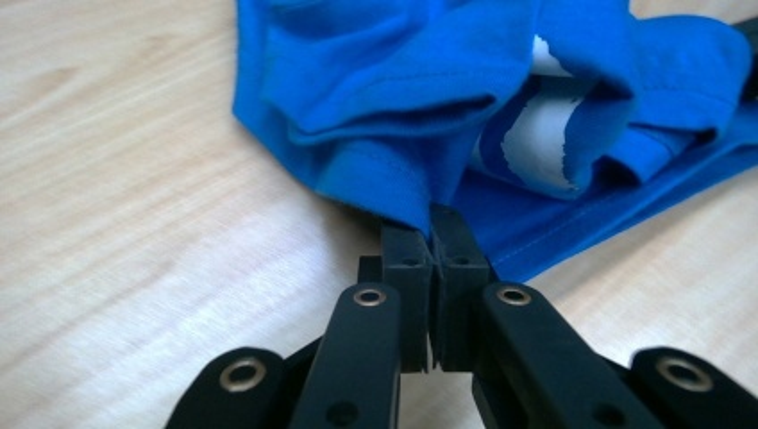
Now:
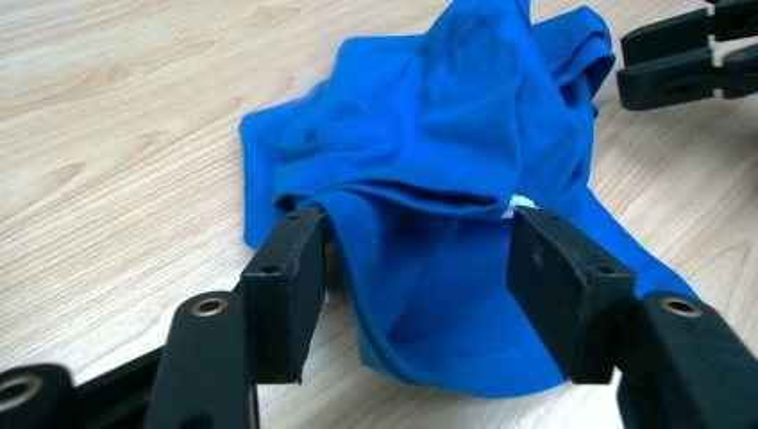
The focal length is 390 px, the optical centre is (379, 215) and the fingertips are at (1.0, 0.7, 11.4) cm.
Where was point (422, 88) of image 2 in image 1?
out of view
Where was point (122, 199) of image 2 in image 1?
[125, 113]
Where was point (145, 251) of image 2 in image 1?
[155, 178]
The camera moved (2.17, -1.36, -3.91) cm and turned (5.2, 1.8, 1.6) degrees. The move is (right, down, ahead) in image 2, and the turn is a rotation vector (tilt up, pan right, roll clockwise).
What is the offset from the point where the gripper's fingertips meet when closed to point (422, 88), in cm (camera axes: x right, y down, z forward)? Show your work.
Same point in image 1: out of view, so can't triangulate
Depth ≈ 17.3 cm
Right of the camera = (x - centre x) × depth / focal length = (422 - 379) × 17.3 / 390 = 1.9 cm
Down from the camera = (y - centre y) × depth / focal length = (88 - 215) × 17.3 / 390 = -5.6 cm
From the fingertips = (right, down, depth) - fingertips = (1.9, -5.6, 17.3) - (1.0, 0.7, 11.4) = (0.9, -6.3, 5.9) cm
If I closed now, would that point be between the fingertips? no
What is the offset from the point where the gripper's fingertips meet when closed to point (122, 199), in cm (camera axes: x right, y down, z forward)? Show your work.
Same point in image 1: (125, 113)
Lens distortion: small
Corrected for the turn = (125, 113) rotated by (-5.2, -1.8, -1.6) degrees = (110, 156)
Shift in y = 156 - 199 = -43 px
Pixels from centre = 156 - 215 = -59 px
Depth = (focal length × move down - pixels from centre × move ahead) / shift = (390 × (-1.36) - (-59) × (-3.91)) / (-43) = (-530.4 - 230.69) / (-43) = -761.09 / (-43) = 17.7 cm
Right of the camera = (x - centre x) × depth / focal length = (122 - 379) × 17.7 / 390 = -11.7 cm
Down from the camera = (y - centre y) × depth / focal length = (199 - 215) × 17.7 / 390 = -0.7 cm
From the fingertips = (right, down, depth) - fingertips = (-11.7, -0.7, 17.7) - (1.0, 0.7, 11.4) = (-12.7, -1.4, 6.3) cm
If I closed now, would that point be between the fingertips? no
